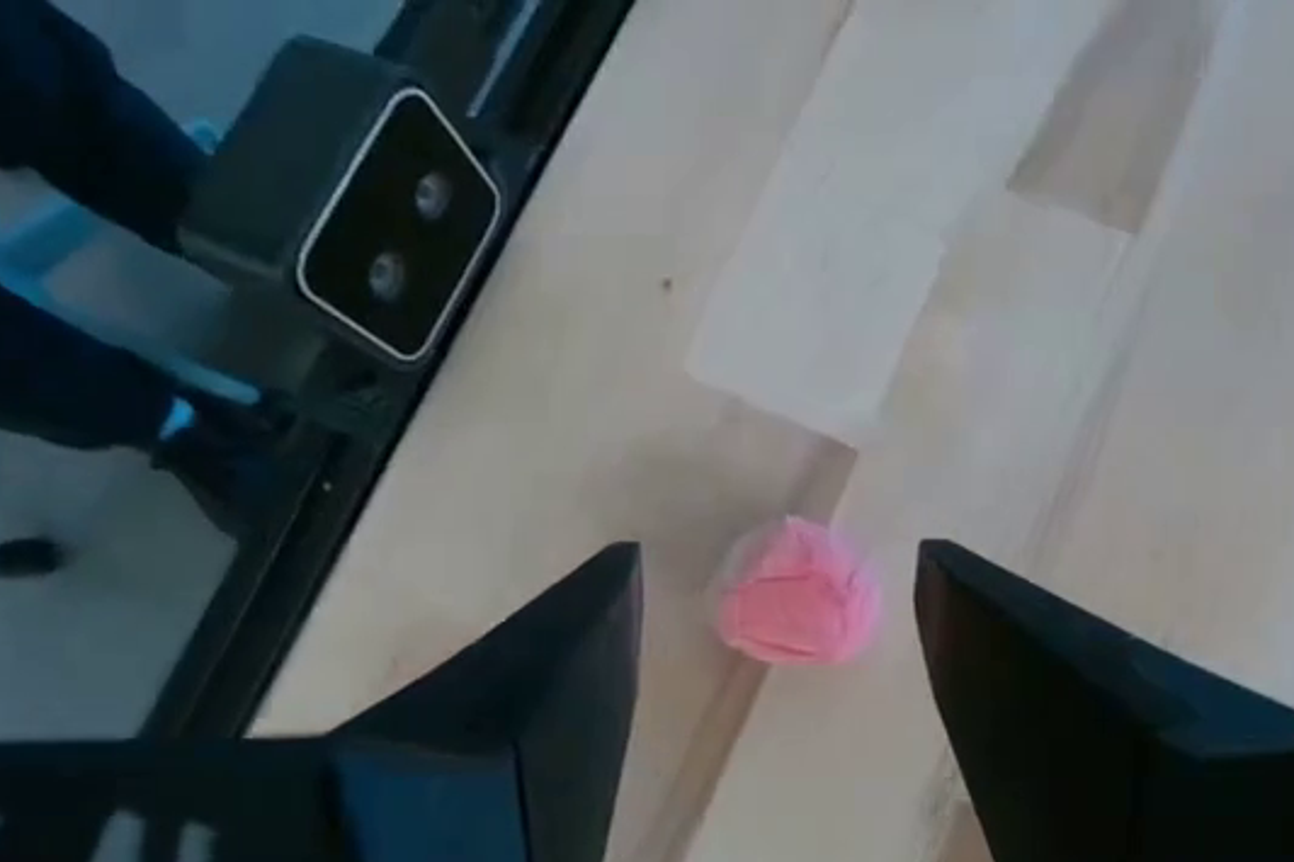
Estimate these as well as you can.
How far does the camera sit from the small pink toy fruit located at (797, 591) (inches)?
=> Approximately 6 inches.
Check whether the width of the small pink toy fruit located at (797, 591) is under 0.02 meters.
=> No
